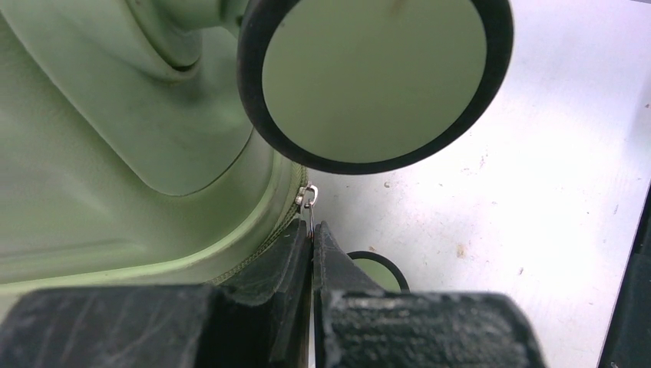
In camera coordinates, pixel (561,61) has a depth of 36.1 cm.
From pixel (542,335) to pixel (295,127) it is 22.8 cm.
The straight-line distance between pixel (589,213) and pixel (447,187) is 10.8 cm.
